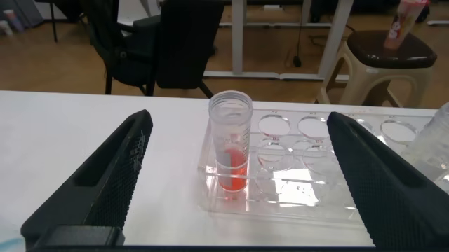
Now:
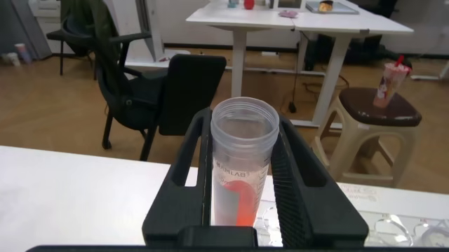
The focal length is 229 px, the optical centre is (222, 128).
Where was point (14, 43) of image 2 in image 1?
[3, 10]
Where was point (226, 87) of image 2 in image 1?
[227, 45]
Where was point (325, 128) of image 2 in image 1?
[331, 78]
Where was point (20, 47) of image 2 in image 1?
[10, 13]
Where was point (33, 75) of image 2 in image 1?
[27, 43]
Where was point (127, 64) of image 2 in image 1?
[121, 21]
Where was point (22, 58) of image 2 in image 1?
[14, 26]
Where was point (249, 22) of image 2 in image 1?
out of view
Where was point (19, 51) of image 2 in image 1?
[10, 18]
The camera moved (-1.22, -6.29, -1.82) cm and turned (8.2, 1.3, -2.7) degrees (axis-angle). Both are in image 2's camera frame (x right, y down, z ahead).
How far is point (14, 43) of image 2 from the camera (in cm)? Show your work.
In image 1: (3, 10)
Lens distortion: small
Corrected for the turn = (3, 10) rotated by (-8.2, -1.3, 2.7) degrees = (12, 37)
Shift in y = 37 − 43 = -6 px, too small to triangulate
Estimated depth ≈ 254.2 cm
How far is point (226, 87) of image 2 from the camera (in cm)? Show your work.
In image 1: (227, 45)
Lens distortion: small
Corrected for the turn = (227, 45) rotated by (-8.2, -1.3, 2.7) degrees = (225, 81)
Shift in y = 81 − 87 = -6 px, too small to triangulate
Estimated depth ≈ 212.6 cm
